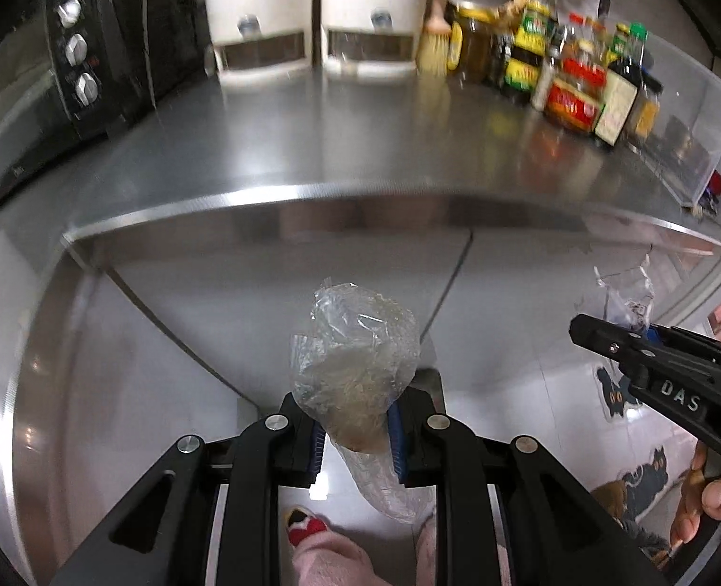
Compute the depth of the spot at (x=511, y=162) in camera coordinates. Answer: about 20.6 cm
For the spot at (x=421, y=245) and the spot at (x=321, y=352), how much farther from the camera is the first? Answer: about 16.4 cm
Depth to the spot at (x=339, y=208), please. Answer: about 17.5 cm
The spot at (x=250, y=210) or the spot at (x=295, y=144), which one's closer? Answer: the spot at (x=250, y=210)
